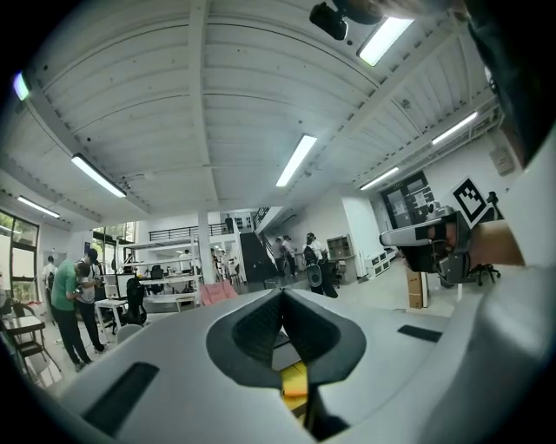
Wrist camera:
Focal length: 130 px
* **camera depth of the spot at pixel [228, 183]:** 2.76 m
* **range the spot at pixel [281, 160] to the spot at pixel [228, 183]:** 1.28 m
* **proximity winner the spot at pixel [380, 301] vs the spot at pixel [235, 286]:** the spot at pixel [380, 301]
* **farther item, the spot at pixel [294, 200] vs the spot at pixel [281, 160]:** the spot at pixel [294, 200]
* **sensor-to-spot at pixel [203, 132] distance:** 1.22 m
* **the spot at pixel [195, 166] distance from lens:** 1.96 m
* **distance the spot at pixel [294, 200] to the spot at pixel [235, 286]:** 3.79 m
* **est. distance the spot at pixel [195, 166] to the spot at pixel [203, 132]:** 0.97 m
